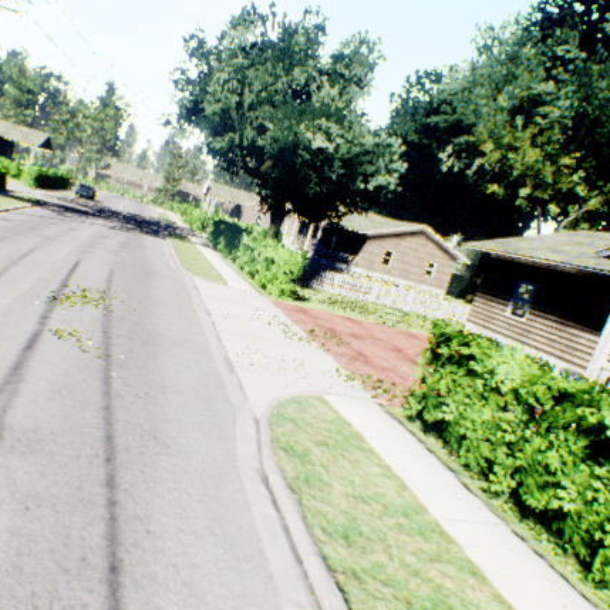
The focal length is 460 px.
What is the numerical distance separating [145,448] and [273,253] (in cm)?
1495

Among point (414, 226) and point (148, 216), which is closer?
point (414, 226)

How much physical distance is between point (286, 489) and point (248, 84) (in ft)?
71.4

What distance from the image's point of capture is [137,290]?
13.5 m

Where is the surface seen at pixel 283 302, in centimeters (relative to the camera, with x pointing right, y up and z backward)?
(-104, 12, -1960)

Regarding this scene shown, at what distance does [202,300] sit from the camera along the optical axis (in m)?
14.9

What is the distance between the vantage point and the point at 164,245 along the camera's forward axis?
90.6ft

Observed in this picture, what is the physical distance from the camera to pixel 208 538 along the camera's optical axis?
14.5 ft

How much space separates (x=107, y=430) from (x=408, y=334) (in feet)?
54.9

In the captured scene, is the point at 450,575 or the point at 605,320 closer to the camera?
the point at 450,575

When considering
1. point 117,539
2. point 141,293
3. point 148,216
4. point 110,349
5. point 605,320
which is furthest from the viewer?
point 148,216

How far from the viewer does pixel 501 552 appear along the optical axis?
5.76 m

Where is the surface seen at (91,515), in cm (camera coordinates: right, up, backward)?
(-206, -202, -414)

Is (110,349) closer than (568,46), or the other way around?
(110,349)

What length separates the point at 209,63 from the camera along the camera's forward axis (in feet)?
78.1

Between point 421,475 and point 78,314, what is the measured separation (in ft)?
25.0

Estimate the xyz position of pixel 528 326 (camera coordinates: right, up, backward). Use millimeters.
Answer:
(8789, -862, -19521)

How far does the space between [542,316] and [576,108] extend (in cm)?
3144

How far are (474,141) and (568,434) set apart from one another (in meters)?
48.1

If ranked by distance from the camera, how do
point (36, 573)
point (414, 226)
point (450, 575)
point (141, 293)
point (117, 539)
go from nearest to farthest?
1. point (36, 573)
2. point (117, 539)
3. point (450, 575)
4. point (141, 293)
5. point (414, 226)

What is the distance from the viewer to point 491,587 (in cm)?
501

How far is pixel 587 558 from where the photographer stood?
251 inches

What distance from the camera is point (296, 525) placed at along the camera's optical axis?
4.90 metres
